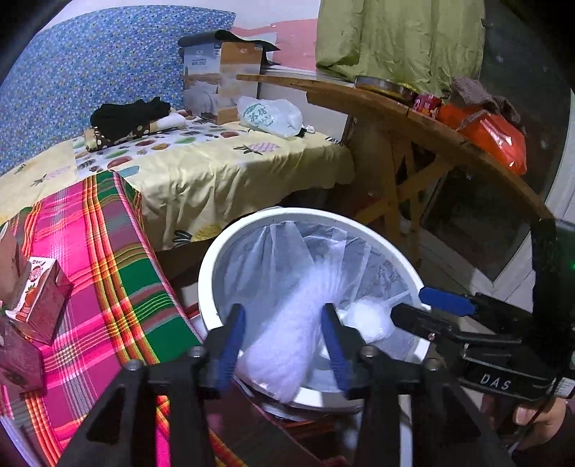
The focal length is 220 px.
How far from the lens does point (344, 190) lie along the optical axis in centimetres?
108.5

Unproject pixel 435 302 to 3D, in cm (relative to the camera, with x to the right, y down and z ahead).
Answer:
(14.1, 4.7, 17.0)

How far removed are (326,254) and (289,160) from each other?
0.519 m

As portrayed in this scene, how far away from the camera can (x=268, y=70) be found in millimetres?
991

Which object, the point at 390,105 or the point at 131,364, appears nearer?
the point at 131,364

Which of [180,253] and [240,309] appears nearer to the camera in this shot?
[240,309]

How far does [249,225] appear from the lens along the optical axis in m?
0.251

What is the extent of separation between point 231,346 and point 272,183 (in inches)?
27.03

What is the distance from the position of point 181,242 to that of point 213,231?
0.332 ft

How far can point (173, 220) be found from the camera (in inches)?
20.80

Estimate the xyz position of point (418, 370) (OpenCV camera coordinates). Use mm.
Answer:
(51, 46, 65)

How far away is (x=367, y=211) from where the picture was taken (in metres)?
0.561

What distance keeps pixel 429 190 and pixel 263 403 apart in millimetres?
1116

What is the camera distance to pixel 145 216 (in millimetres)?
454

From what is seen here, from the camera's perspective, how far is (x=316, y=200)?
1026 mm

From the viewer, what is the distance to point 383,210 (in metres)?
0.511

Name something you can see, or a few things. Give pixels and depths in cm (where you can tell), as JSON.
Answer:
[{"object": "orange bag", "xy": [492, 133]}, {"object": "cardboard box", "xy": [223, 83], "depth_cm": 84.7}, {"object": "wooden table", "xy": [395, 104], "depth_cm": 23.2}, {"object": "plaid blanket", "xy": [108, 252], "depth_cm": 18.1}, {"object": "white plastic bag", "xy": [270, 117], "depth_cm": 88.5}, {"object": "white bin", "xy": [223, 252], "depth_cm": 21.7}]

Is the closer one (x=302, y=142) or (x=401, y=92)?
(x=401, y=92)
